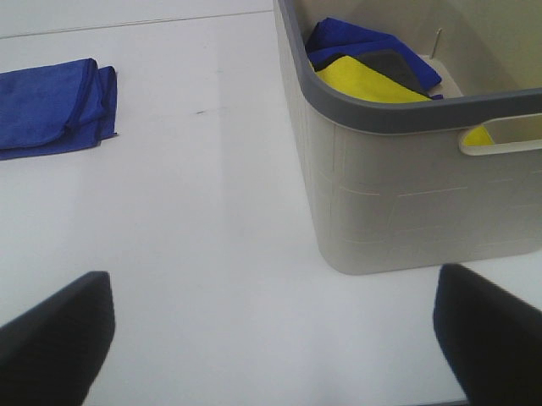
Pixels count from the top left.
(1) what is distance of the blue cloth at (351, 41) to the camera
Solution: 54.7 cm.
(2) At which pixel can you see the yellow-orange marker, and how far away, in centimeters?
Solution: No yellow-orange marker in view, so I can't say.
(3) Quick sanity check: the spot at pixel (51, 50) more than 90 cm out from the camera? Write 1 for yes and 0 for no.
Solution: 0
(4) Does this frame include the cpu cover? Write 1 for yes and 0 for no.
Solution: 0
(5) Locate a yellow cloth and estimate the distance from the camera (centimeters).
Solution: (365, 82), 46.1 cm
